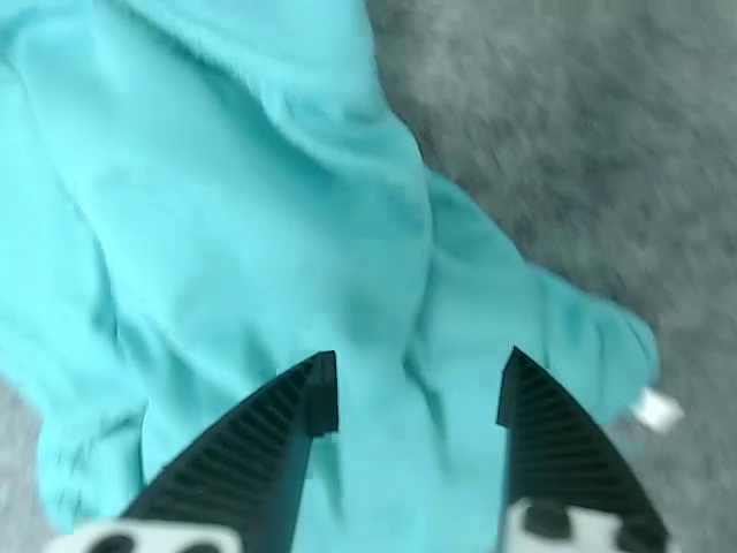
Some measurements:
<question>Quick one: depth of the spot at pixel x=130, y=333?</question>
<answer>About 0.183 meters.</answer>
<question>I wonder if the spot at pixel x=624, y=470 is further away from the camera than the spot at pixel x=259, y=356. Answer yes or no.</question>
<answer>No.</answer>
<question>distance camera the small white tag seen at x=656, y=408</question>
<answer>About 0.168 meters.</answer>
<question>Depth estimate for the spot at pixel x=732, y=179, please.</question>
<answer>About 0.165 meters.</answer>
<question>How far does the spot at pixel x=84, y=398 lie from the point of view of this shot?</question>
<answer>About 0.196 meters.</answer>
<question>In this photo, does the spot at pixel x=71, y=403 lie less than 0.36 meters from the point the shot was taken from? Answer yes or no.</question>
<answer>Yes.</answer>
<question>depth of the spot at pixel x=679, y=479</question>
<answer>About 0.186 meters.</answer>
